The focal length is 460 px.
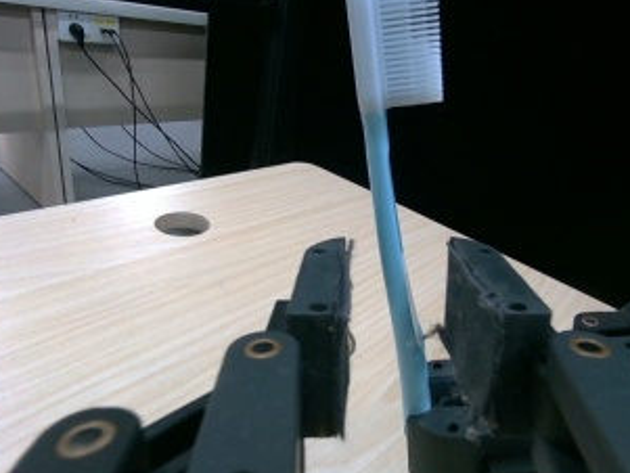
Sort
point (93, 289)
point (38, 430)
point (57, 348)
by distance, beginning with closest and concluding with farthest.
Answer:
point (38, 430)
point (57, 348)
point (93, 289)

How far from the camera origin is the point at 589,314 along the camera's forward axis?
15.0cm

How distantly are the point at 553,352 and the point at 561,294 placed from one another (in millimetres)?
439

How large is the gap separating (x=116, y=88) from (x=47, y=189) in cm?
42.3

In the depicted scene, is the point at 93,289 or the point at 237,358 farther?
the point at 93,289

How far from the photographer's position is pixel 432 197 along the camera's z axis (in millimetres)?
1127

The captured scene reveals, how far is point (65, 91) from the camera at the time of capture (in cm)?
146.4

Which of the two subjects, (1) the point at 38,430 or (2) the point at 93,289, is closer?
(1) the point at 38,430

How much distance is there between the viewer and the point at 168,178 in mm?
2004

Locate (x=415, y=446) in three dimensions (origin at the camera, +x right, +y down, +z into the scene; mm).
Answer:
(26, 54, 114)

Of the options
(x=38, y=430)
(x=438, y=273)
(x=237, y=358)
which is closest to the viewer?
(x=237, y=358)

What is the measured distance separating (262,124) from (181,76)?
1.492ft

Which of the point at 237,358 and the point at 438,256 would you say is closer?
the point at 237,358

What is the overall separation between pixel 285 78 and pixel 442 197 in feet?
1.94

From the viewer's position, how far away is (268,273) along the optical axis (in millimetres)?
398

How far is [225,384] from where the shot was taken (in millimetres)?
62

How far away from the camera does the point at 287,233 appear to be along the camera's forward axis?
1.535 ft

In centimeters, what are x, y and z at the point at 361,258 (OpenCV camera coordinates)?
(4.6, 2.2, 44.4)

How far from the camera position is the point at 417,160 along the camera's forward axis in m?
1.13

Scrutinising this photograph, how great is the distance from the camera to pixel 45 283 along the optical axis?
0.34 meters

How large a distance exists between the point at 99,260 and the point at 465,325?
35.4 cm

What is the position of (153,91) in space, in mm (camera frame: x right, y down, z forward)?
(-549, -500, 1632)

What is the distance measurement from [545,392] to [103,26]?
1.64m
